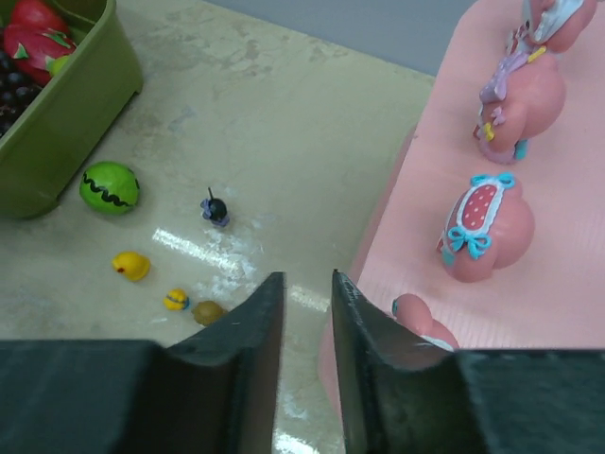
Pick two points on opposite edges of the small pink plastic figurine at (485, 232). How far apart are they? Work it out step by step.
True span ≈ 3.9 cm
Edge pixels: (468, 190), (500, 268)
Apparent span = √((500 − 468)² + (268 − 190)²) = 84 px
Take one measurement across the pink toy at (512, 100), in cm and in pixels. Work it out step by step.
True span ≈ 4.0 cm
Edge pixels: (487, 84), (549, 125)
Apparent span = √((549 − 487)² + (125 − 84)²) = 74 px
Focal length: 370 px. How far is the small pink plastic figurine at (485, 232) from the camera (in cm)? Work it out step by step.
Depth = focal length × true span ÷ apparent span = 370 × 3.9 ÷ 84 = 17.2 cm
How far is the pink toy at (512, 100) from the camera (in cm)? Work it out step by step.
Depth = focal length × true span ÷ apparent span = 370 × 4.0 ÷ 74 = 20.0 cm
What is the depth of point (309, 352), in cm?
54.1
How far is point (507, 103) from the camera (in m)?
0.19
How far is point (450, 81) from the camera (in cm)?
25.5
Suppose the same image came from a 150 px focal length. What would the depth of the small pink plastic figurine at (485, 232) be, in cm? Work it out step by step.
Depth = focal length × true span ÷ apparent span = 150 × 3.9 ÷ 84 = 7.0 cm
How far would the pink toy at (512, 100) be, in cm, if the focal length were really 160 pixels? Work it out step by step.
Depth = focal length × true span ÷ apparent span = 160 × 4.0 ÷ 74 = 8.6 cm
